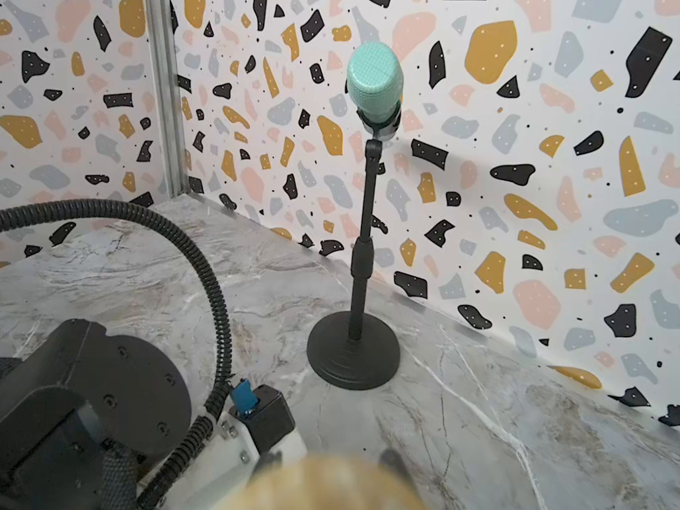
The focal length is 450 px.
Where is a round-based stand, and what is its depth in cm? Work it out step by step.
Position in the image: (355, 364)
Opposite edges: (307, 345), (399, 356)
Span in the image = sqrt((399 - 307)^2 + (356 - 345)^2) = 93 px
True span: about 11.1 cm
Depth = focal length * true span / span in the image = 450 * 11.1 / 93 = 53.7 cm
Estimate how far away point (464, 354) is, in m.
0.563
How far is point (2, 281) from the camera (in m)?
0.630
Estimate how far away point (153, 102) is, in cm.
84.5
